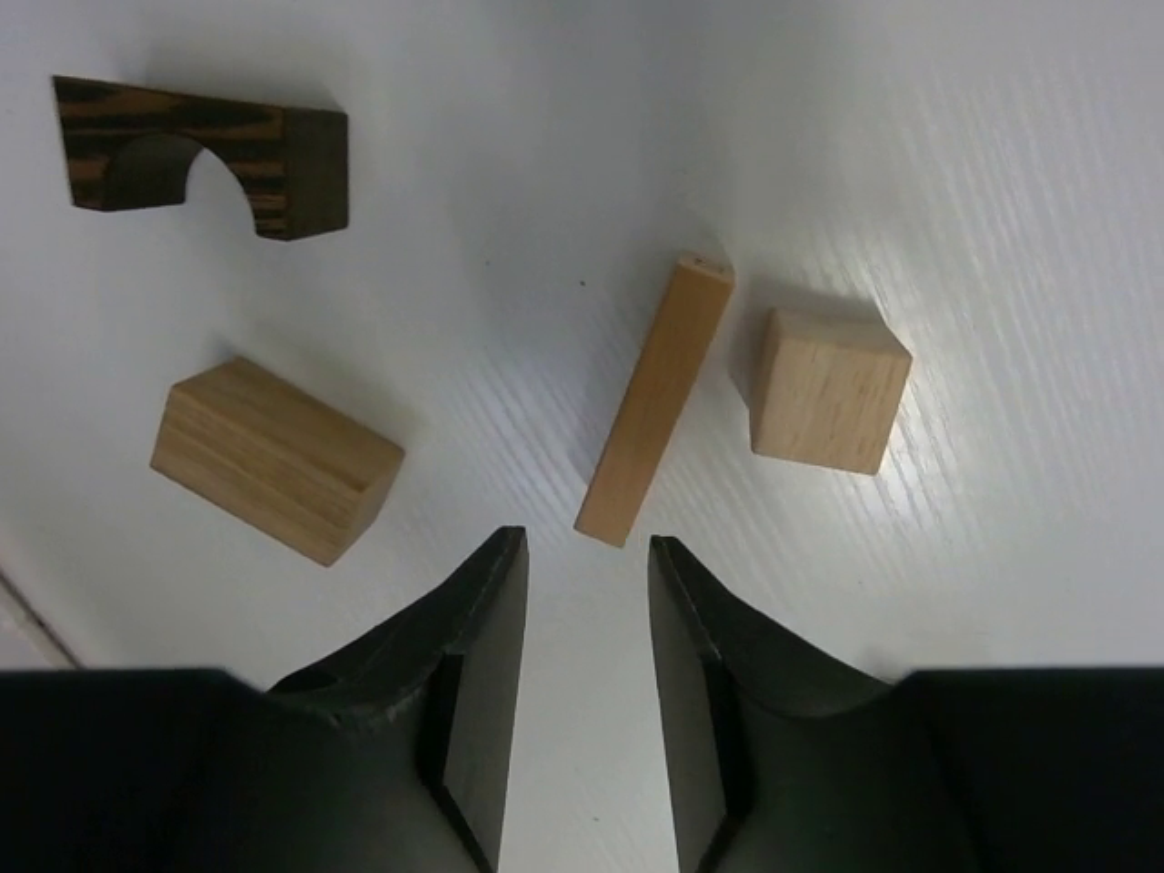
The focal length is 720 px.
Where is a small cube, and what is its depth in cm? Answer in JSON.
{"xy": [830, 381], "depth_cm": 15.6}
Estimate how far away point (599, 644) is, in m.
0.23
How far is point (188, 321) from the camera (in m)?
0.21
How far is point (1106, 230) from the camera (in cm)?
16.2
